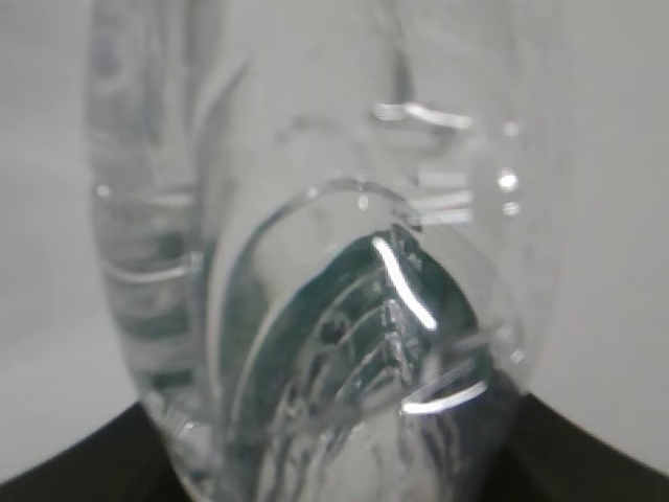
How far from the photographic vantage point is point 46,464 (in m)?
0.07

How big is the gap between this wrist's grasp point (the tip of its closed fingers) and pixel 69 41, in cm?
18.2

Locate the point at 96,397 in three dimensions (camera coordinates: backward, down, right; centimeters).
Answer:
(-27.2, 8.7, -12.6)

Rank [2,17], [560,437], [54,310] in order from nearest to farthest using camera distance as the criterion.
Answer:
1. [560,437]
2. [2,17]
3. [54,310]

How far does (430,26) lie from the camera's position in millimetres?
370

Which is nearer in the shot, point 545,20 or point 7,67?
point 7,67

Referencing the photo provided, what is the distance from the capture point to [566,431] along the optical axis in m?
0.08

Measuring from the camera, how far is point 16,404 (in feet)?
0.75

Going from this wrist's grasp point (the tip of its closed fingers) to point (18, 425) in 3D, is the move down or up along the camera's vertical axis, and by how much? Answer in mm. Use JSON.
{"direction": "down", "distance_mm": 61}

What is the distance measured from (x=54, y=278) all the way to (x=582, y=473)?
233 mm

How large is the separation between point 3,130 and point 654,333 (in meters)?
0.44

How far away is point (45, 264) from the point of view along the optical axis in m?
0.23

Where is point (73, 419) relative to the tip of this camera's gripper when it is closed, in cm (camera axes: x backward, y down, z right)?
(-13.9, 6.9, -13.1)

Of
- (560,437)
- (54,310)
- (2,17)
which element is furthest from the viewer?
(54,310)

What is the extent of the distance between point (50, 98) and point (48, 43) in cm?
2.2

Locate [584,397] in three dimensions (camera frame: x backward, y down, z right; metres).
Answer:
(-0.411, 0.132, 0.197)

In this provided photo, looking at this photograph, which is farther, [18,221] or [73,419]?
[73,419]

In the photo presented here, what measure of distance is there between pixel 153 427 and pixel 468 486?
0.179ft

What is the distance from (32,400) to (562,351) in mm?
357

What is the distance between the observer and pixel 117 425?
7.8 centimetres

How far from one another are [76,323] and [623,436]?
0.41 meters

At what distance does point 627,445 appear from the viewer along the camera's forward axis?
406 mm

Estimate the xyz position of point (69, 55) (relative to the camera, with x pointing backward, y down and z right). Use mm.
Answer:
(-219, -75, -113)

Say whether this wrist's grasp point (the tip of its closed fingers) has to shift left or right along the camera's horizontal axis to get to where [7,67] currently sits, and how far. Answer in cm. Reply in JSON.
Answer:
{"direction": "left", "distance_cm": 12.4}

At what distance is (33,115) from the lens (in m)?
0.21

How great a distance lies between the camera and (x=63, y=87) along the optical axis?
0.720 ft

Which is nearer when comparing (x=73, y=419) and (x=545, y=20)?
(x=73, y=419)
